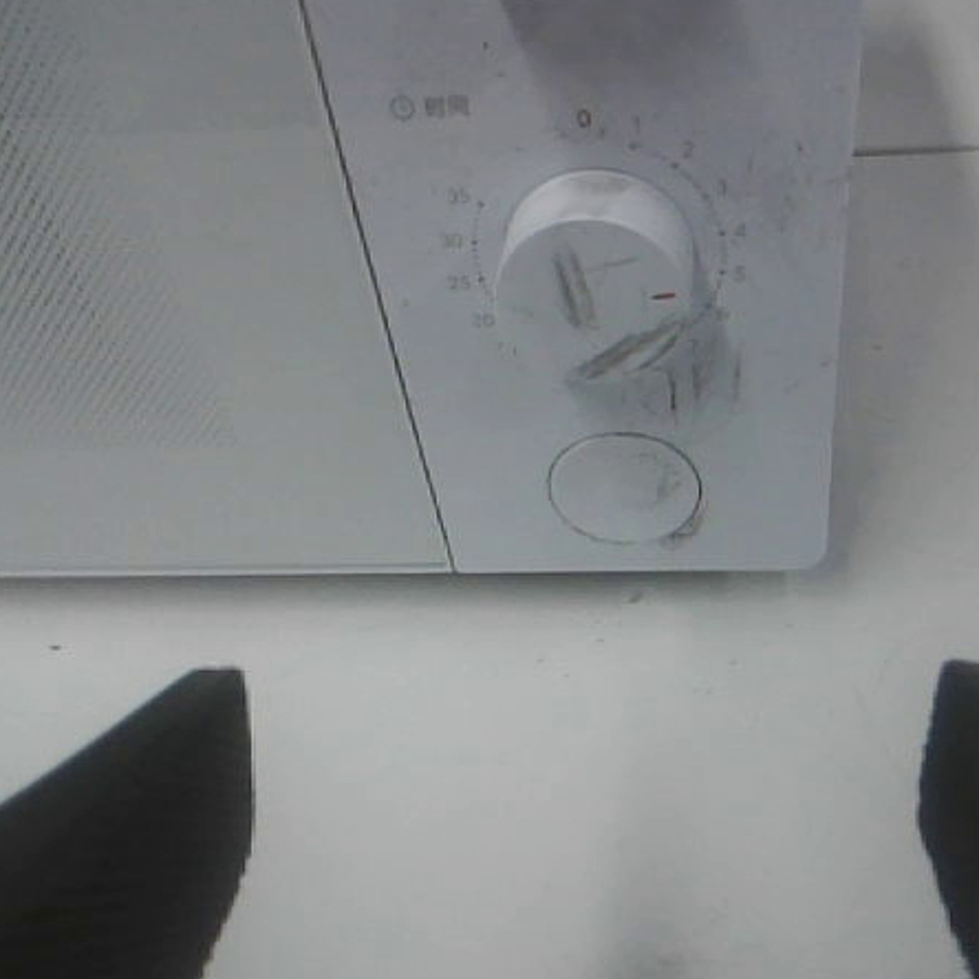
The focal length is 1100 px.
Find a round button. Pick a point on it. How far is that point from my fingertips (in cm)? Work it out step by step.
Where the fingertips would meet: pixel (587, 742), depth ≈ 12.0 cm
Round button: pixel (622, 488), depth ≈ 25.6 cm
Ahead = object depth - fingertip depth = 25.6 - 12.0 = 13.6 cm
Right of the fingertips ≈ 0.9 cm
Down from the fingertips ≈ -2.4 cm
Distance = √(ahead² + right² + down²) = √(13.6² + 0.9² + (-2.4)²) = 13.8 cm
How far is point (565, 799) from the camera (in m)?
0.25
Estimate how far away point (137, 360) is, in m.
0.24
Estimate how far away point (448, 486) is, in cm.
26.1
